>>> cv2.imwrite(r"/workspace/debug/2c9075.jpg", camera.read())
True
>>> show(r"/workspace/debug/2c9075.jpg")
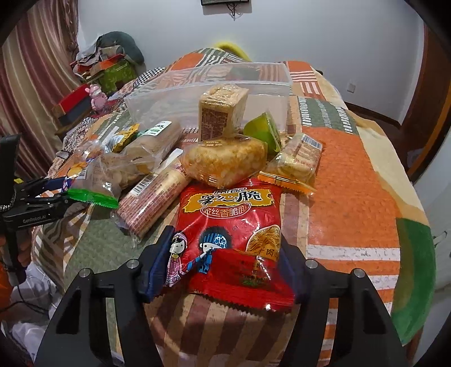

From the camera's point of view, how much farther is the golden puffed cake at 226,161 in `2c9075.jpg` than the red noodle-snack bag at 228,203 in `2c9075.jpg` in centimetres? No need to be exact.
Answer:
2 cm
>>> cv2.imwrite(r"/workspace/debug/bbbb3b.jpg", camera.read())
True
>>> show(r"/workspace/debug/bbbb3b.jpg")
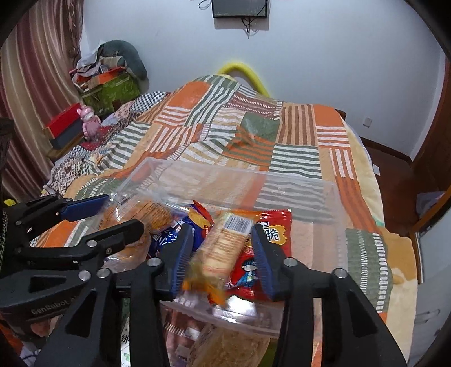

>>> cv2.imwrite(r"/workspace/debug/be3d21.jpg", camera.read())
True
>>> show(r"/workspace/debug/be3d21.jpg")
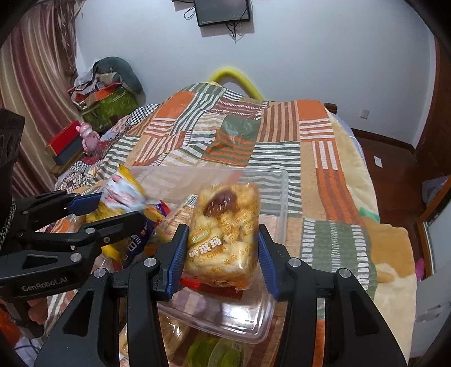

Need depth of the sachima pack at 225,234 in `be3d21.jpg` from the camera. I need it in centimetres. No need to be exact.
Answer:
11 cm
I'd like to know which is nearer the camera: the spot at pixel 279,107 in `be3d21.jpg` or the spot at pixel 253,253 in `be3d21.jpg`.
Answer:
the spot at pixel 253,253 in `be3d21.jpg`
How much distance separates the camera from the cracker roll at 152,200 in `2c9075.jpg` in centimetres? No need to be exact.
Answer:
15 cm
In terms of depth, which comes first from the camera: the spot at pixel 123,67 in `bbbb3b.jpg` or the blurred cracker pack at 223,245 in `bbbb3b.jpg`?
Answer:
the blurred cracker pack at 223,245 in `bbbb3b.jpg`
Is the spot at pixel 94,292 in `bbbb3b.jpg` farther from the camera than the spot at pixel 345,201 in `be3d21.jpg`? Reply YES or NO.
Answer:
NO
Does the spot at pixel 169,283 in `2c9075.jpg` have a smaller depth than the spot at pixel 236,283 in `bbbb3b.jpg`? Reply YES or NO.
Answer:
YES
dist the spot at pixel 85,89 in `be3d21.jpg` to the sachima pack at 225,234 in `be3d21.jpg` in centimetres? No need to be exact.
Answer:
198 cm
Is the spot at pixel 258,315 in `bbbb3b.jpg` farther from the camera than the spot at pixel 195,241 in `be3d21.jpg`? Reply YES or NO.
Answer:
YES
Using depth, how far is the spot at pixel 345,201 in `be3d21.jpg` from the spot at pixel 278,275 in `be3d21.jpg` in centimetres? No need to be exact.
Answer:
24 cm
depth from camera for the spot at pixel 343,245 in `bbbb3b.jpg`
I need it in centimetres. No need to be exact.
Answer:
17 cm
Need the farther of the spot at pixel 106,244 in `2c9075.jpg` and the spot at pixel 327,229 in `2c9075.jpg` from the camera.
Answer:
the spot at pixel 106,244 in `2c9075.jpg`
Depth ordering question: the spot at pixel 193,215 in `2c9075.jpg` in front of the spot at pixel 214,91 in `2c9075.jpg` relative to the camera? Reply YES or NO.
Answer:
YES
